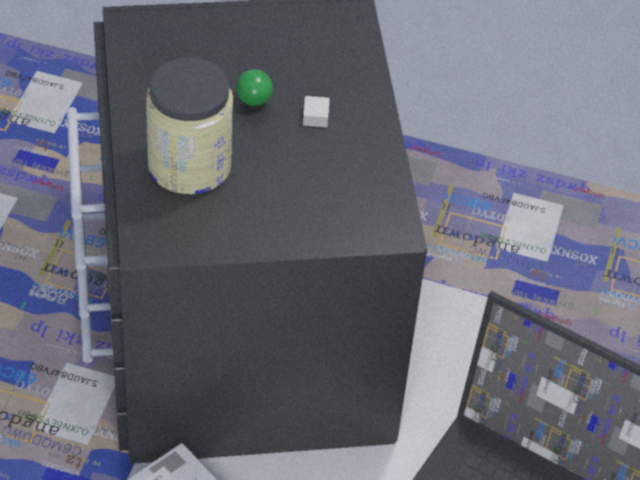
### Okay, pixel (548, 146) versus the block @ (316, 111): which one's closer to the camera?
Should be the block @ (316, 111).

### From where this photo was taken, how far away is the ball @ (254, 87) in cm?
Close to 194 cm.

### Would you say pixel (572, 478) or the jar @ (189, 125) is farther from the camera?
Pixel (572, 478) is further.

### How much distance separates the camera from pixel (320, 175) in cm?
Depth: 191 cm.

### Estimate the camera's range to pixel (302, 419). Use cm.
Roughly 205 cm from the viewpoint.

